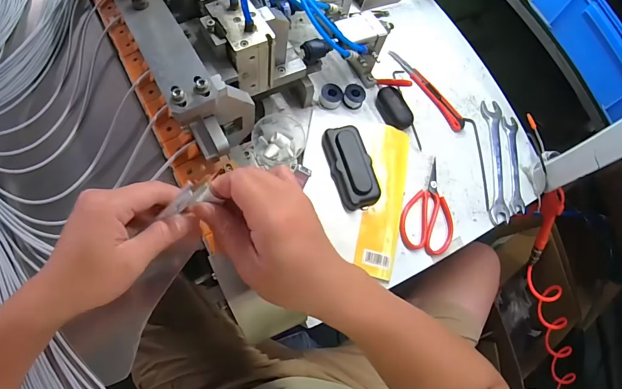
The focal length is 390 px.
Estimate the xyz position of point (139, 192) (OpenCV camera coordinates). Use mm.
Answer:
(-116, -3, 245)

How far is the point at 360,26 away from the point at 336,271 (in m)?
0.327

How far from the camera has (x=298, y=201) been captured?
274mm

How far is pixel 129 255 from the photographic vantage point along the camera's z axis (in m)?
0.231

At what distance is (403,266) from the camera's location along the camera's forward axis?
1.616ft

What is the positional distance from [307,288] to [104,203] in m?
0.148

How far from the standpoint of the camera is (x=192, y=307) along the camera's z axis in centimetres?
53.3

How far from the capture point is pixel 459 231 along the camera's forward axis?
0.518m

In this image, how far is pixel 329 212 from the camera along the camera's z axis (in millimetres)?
498

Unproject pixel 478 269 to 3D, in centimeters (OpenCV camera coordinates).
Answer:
(30.5, 11.6, 63.1)

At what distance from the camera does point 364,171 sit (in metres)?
0.485

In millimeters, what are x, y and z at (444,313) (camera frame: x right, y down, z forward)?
(236, 186, 607)

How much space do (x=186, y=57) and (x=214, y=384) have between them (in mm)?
407

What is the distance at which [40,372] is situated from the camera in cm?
26.9

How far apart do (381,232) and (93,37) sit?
1.424 feet

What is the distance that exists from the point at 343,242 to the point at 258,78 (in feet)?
0.733

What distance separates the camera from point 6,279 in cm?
28.7
